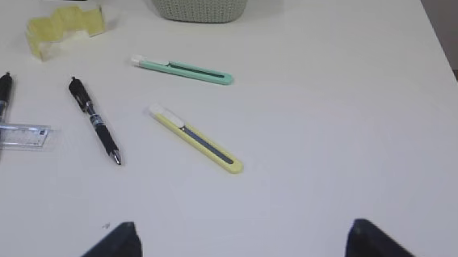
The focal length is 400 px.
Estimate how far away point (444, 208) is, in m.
0.386
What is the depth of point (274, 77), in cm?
49.7
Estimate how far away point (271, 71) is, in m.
0.503
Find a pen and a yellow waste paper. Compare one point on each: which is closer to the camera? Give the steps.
Pen: at (77, 90), depth: about 45.5 cm
Yellow waste paper: at (44, 30), depth: about 50.8 cm
Compare the depths: 45.5 < 50.8
Answer: pen
